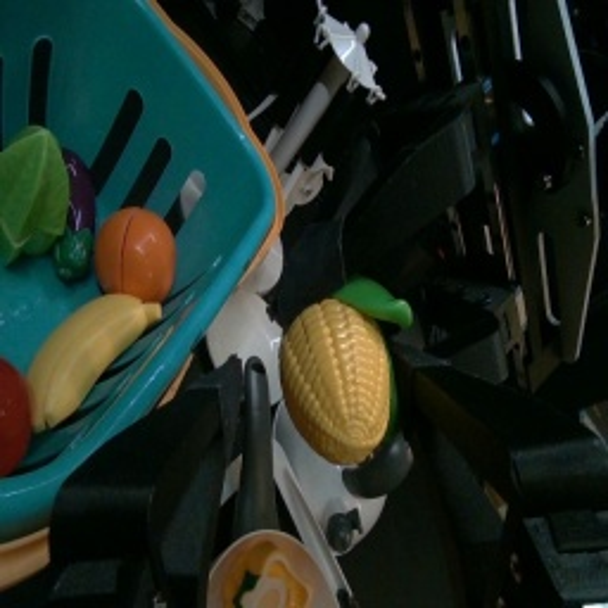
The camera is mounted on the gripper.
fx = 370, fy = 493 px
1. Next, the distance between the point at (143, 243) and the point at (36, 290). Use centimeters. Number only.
7.4
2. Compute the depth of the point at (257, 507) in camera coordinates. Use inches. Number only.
9.3
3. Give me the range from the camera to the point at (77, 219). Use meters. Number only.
0.263
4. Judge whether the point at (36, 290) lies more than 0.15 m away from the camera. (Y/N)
Y
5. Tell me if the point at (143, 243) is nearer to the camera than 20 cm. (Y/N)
N
